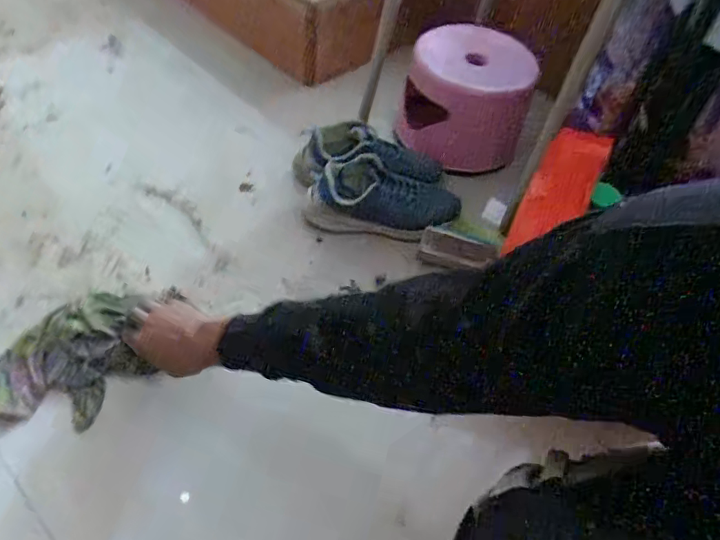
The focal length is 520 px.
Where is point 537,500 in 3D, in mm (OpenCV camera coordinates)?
(110, 143, 319)

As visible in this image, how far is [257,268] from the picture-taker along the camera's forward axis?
2.645 feet

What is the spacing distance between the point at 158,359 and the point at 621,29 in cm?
78.1

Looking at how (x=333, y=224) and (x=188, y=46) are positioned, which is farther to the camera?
(x=188, y=46)

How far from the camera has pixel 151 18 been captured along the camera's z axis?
3.996ft

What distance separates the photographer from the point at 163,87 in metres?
1.035

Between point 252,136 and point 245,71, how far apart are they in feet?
0.828

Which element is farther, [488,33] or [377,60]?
[377,60]

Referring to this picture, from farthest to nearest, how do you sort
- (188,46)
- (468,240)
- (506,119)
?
(188,46), (506,119), (468,240)

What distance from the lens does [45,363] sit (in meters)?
0.661

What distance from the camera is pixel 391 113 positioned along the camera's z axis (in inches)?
48.91

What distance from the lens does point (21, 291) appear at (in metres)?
0.730

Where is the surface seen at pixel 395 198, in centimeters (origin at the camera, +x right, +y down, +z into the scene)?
(5.6, -11.6, 82.7)

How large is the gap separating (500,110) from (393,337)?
701mm

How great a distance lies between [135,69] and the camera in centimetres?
101.4

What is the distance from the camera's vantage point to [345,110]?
1.238 metres

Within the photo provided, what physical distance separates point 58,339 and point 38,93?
564 millimetres

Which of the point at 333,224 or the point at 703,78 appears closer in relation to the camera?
the point at 703,78

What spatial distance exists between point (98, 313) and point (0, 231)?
0.260 metres

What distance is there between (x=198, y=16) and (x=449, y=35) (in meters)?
0.608

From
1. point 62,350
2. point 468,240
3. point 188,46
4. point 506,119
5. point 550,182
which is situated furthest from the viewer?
point 188,46

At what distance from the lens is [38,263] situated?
2.559 feet

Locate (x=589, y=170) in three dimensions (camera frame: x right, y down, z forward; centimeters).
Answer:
(23.6, -10.2, 53.1)
